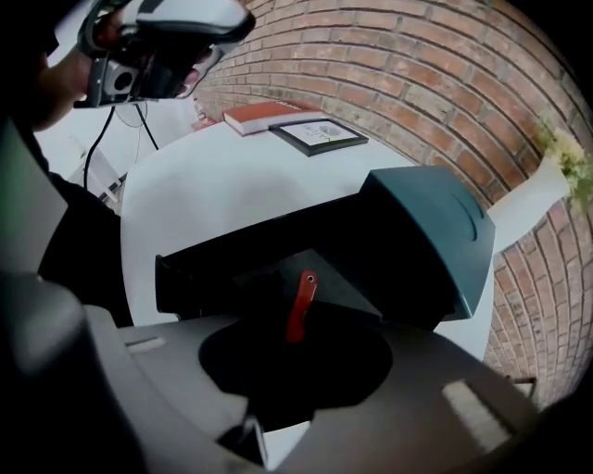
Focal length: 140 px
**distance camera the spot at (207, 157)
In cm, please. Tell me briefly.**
23 centimetres or so.

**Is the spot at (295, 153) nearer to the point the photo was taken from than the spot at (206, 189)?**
no

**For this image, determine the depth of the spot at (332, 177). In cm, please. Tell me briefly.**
Depth: 22 centimetres.

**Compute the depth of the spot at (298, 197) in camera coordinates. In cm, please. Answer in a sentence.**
I'd say 19 centimetres.

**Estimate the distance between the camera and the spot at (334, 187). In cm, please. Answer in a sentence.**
It's roughly 20 centimetres from the lens.

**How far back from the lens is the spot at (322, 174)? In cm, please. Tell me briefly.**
Approximately 22 centimetres.

